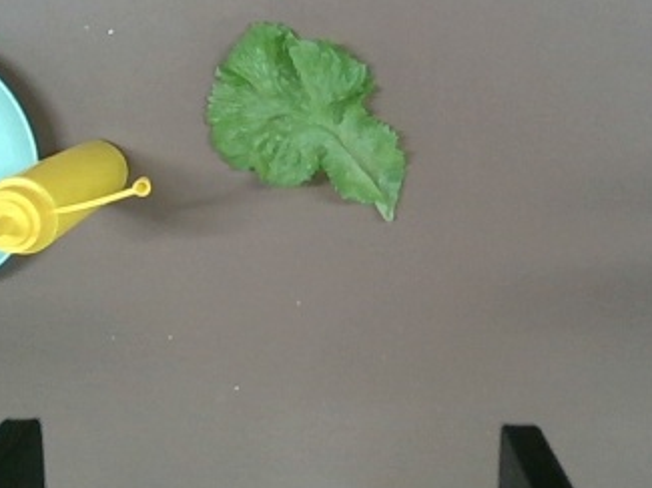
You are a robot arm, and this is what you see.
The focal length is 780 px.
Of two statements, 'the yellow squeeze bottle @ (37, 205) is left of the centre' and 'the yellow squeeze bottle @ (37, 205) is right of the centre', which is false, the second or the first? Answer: the second
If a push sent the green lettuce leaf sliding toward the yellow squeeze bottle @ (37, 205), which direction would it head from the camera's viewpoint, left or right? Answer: left
